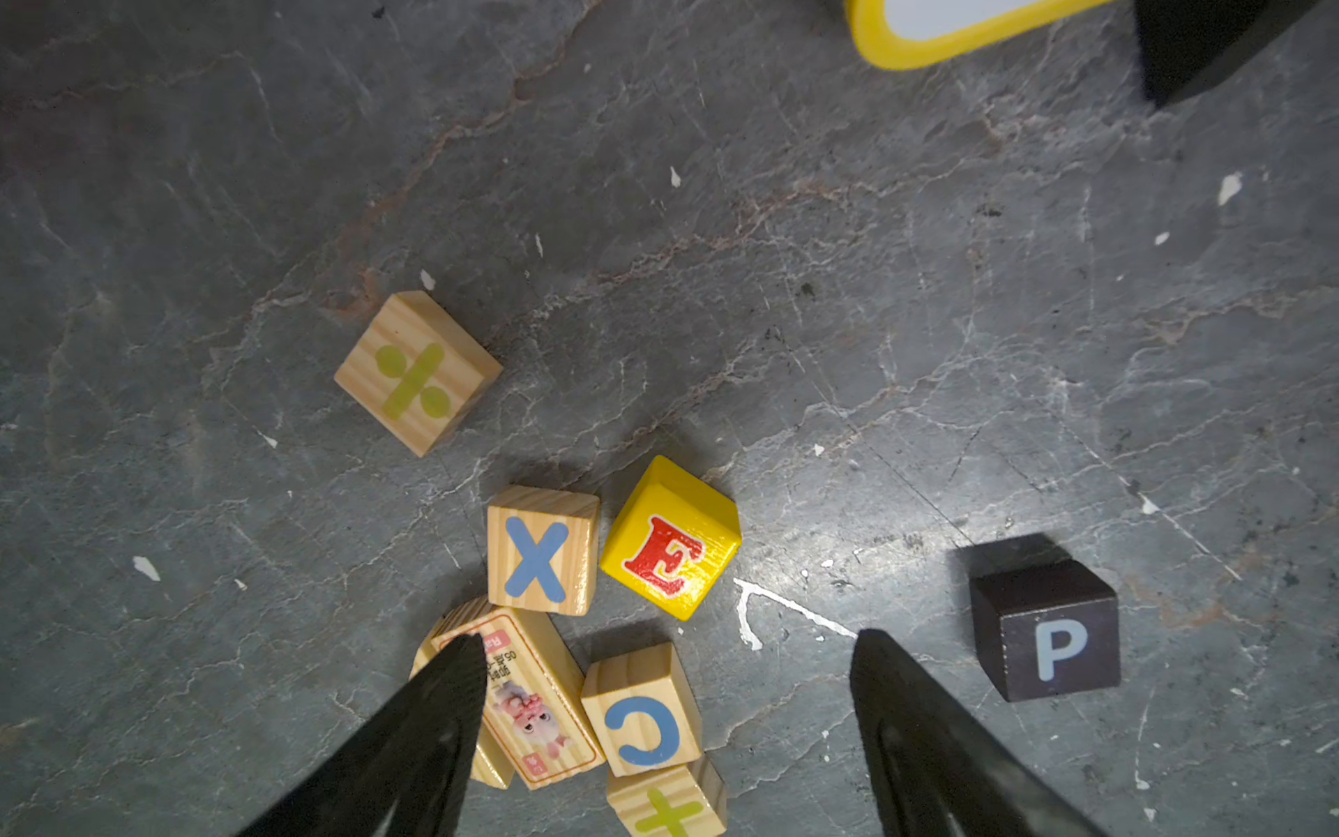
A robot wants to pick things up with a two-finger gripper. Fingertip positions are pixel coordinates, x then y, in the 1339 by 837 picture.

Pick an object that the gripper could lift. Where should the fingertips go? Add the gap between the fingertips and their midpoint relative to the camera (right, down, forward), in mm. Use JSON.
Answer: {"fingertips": [[937, 636], [1130, 603]], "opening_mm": 53, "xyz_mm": [106, 61, 138]}

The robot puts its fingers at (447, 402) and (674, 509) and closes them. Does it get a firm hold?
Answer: No

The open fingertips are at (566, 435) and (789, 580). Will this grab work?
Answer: Yes

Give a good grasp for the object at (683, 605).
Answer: [[588, 513], [756, 546]]

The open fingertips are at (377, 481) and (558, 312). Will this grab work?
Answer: Yes

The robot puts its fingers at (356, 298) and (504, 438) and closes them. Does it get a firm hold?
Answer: Yes

